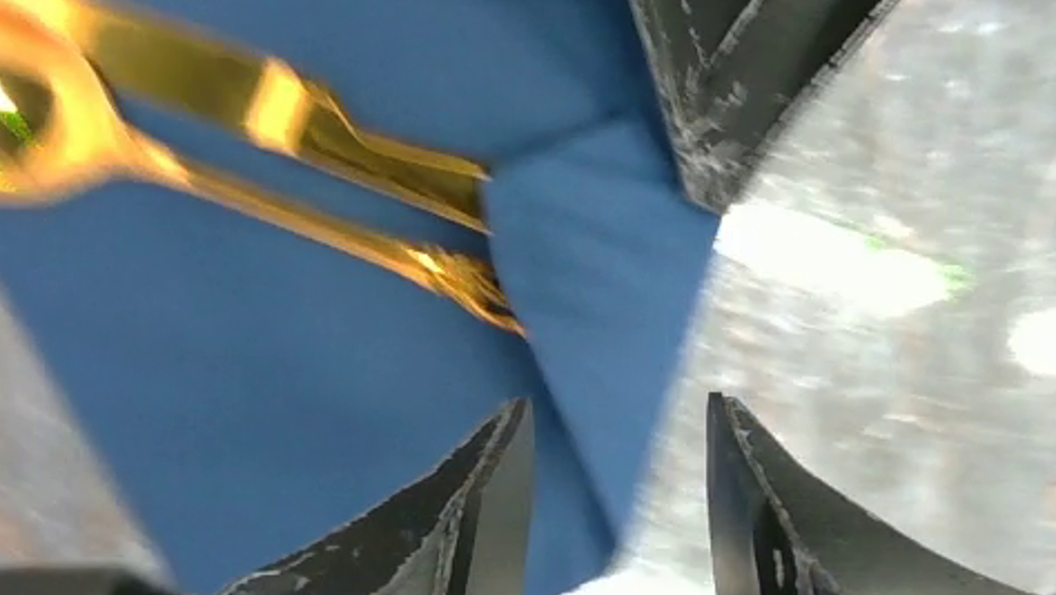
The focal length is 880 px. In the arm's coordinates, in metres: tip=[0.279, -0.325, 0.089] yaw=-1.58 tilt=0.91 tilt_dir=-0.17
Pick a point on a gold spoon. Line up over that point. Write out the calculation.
Gold spoon: pixel (141, 52)
Going straight down, the gripper lands at: (560, 388)
Error right in the image ≈ -0.098 m
Error up in the image ≈ 0.079 m
Image right, in the arm's axes = (cos(yaw), sin(yaw)) = (cos(-1.58), sin(-1.58)) = (-0.009, -1.000)
Image up, in the arm's axes = (-sin(yaw), cos(yaw)) = (1.000, -0.009)
Move = error right × image right + error up × image up = -0.098 × (-0.009, -1.000) + 0.079 × (1.000, -0.009) = (0.080, 0.097) m
Target = tip + move = (0.279, -0.325) + (0.080, 0.097) = (0.359, -0.228) m
Distance to move = √(0.080² + 0.097²) = 0.126 m
Already lined up (within 0.02 m)? 0.126 ≥ 0.02, so no
